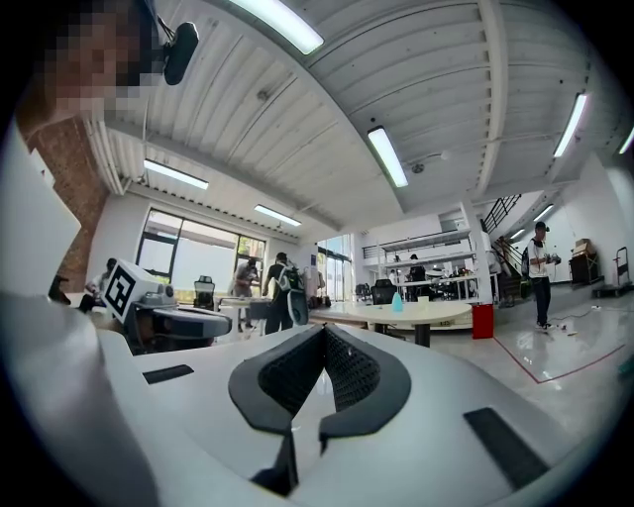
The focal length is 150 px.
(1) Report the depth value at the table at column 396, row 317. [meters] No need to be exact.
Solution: The table at column 396, row 317 sits about 0.78 meters away.
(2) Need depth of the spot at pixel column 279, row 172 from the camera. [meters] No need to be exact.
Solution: Roughly 2.44 meters from the viewpoint.
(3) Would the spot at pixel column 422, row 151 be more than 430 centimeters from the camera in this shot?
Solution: No
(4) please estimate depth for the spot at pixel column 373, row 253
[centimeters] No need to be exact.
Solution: The spot at pixel column 373, row 253 sits about 621 centimeters away.
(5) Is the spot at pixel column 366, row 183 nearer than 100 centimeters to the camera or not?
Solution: No
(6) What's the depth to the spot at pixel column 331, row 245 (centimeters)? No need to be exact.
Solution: 621 centimeters from the camera.
